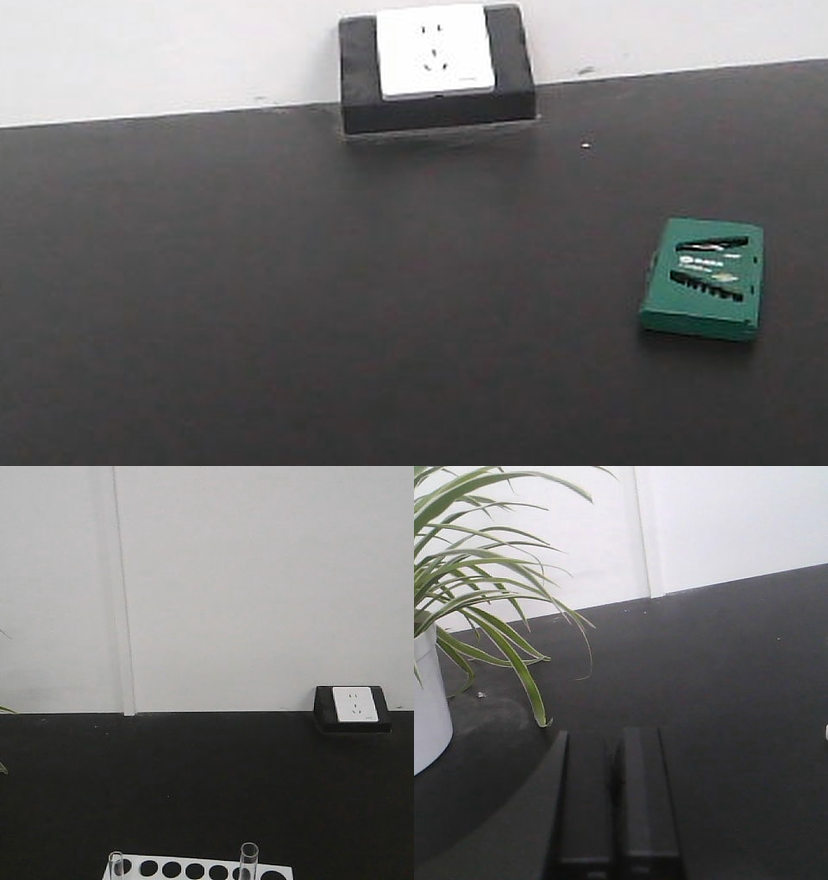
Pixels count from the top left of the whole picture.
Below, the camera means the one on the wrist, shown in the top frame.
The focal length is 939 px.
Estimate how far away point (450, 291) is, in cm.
49.5
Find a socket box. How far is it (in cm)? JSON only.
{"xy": [436, 61], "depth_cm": 71.6}
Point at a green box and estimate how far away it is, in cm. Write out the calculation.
Location: (703, 276)
Edges: (649, 274), (762, 283)
Apparent span = √((762 − 649)² + (283 − 274)²) = 113 px
Real span ≈ 5.3 cm
Depth = focal length × real span ÷ apparent span = 939 × 5.3 ÷ 113 = 44.0 cm
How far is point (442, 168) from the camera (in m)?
0.648
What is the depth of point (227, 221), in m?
0.598
